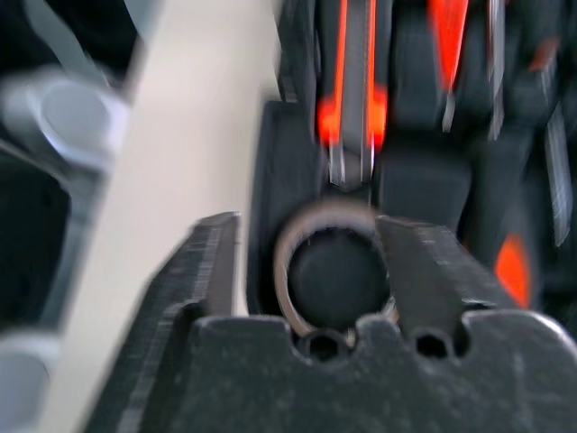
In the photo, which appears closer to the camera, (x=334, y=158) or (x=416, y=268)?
(x=416, y=268)

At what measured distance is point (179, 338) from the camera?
0.209ft

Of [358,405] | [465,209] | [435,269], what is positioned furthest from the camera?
[465,209]

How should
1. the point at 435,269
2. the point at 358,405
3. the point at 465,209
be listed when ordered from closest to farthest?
the point at 358,405 → the point at 435,269 → the point at 465,209

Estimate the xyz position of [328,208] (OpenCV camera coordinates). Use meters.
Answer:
(0.016, -0.001, 0.126)

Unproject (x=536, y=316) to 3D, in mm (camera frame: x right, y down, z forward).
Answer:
(44, 18, 61)

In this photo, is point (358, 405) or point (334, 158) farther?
point (334, 158)

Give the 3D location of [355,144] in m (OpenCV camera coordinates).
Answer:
(0.028, -0.026, 0.137)

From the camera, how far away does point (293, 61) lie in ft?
0.491

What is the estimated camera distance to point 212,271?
70 millimetres

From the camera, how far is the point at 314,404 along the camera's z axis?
1.87 inches

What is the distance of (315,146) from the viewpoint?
13.9 cm

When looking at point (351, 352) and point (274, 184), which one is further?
point (274, 184)

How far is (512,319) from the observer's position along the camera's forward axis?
0.061m

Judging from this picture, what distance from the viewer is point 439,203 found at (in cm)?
12.9

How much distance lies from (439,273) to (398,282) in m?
0.016

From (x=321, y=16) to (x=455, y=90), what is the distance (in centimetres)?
6.5

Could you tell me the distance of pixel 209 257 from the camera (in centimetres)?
7.3

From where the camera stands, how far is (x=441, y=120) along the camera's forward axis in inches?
5.54

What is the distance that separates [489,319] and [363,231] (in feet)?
0.209

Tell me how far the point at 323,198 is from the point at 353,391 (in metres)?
0.088

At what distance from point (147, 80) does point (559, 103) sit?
0.180 m

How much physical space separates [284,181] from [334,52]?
5.9 centimetres
